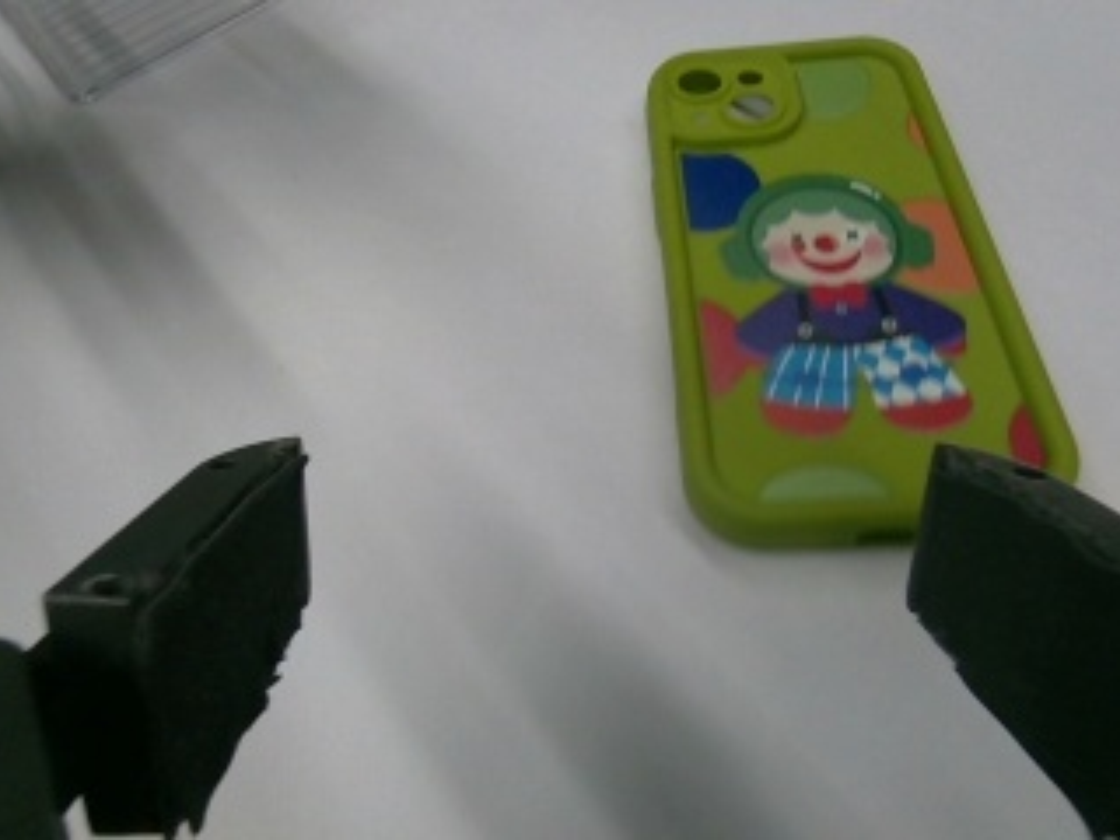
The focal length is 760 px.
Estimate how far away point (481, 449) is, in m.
0.177
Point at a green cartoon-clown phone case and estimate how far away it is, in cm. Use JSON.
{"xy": [859, 358], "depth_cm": 16.3}
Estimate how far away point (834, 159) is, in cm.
19.3
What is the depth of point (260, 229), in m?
0.227
